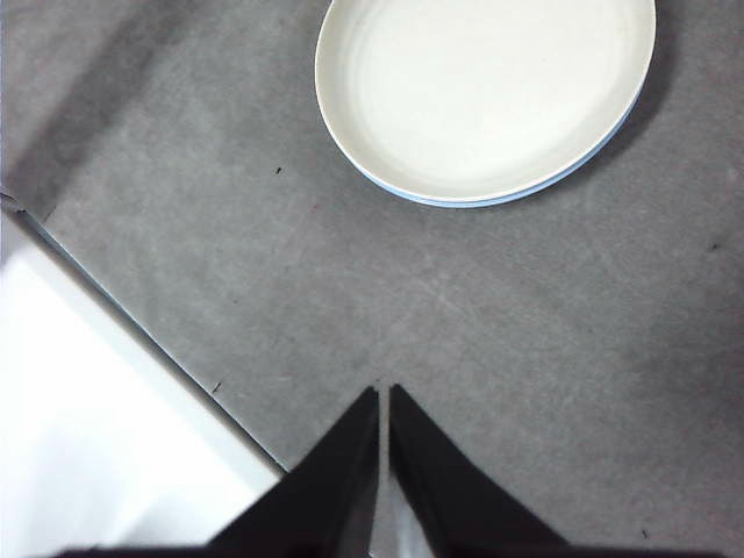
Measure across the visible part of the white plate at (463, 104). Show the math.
Physical size ≈ 18.7 cm
Edge pixels: (319, 103), (632, 103)
Size in pixels = 632 − 319 = 313 px
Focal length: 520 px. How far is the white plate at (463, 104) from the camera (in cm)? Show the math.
Depth = focal length × physical size / size in pixels = 520 × 18.7 / 313 = 31.1 cm
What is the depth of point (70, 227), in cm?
42.7
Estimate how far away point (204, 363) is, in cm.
36.4
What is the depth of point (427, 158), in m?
0.337
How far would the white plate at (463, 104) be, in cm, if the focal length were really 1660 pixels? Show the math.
Depth = focal length × physical size / size in pixels = 1660 × 18.7 / 313 = 99.2 cm
